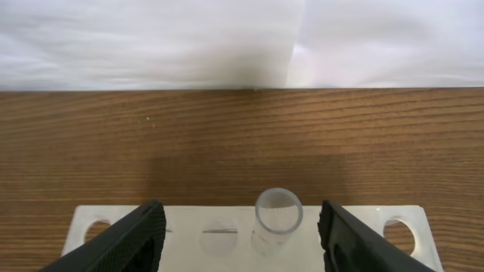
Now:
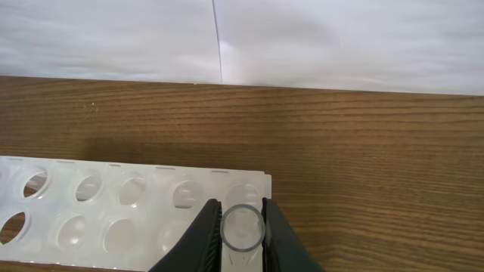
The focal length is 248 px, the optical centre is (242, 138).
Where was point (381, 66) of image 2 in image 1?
[469, 61]
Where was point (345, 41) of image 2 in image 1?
[439, 37]
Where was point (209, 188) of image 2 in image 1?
hidden
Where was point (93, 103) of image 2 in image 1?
[148, 118]
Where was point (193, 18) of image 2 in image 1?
[272, 21]
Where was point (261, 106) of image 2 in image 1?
[332, 111]
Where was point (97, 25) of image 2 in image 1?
[158, 33]
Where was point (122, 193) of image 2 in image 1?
[265, 244]
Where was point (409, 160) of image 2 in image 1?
out of view
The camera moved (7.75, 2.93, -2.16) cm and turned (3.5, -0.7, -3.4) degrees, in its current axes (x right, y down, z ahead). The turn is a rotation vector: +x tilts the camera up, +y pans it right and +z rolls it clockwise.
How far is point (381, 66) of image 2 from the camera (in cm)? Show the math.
Match in image 1: (469, 61)
Lens distortion: small
Without the rotation = (469, 61) rotated by (-3.5, 0.7, 3.4) degrees = (475, 90)
Shift in x = 475 - 381 = 94 px
Pixels from centre = 475 - 242 = 233 px
Depth = (focal length · move right - pixels from centre · move ahead) / shift = (248 · 7.75 - 233 · (-2.16)) / 94 = (1922 - (-503.28)) / 94 = 2425.28 / 94 = 25.8 cm
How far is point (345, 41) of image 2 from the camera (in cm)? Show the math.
Match in image 1: (439, 37)
Lens distortion: small
Without the rotation = (439, 37) rotated by (-3.5, 0.7, 3.4) degrees = (445, 65)
Shift in x = 445 - 345 = 100 px
Pixels from centre = 445 - 242 = 203 px
Depth = (focal length · move right - pixels from centre · move ahead) / shift = (248 · 7.75 - 203 · (-2.16)) / 100 = (1922 - (-438.48)) / 100 = 2360.48 / 100 = 23.6 cm
